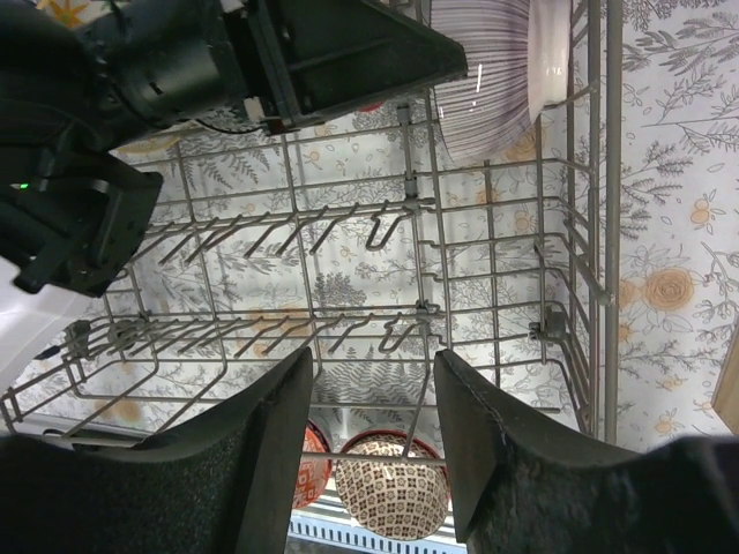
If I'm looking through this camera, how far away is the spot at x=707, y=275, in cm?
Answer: 38.5 centimeters
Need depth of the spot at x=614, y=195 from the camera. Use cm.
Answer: 16.3 centimeters
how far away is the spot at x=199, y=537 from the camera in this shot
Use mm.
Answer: 63 millimeters
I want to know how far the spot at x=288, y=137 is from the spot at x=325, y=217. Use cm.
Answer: 8.2 centimeters
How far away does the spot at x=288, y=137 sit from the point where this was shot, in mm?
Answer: 428 millimeters
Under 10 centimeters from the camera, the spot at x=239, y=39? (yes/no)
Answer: no
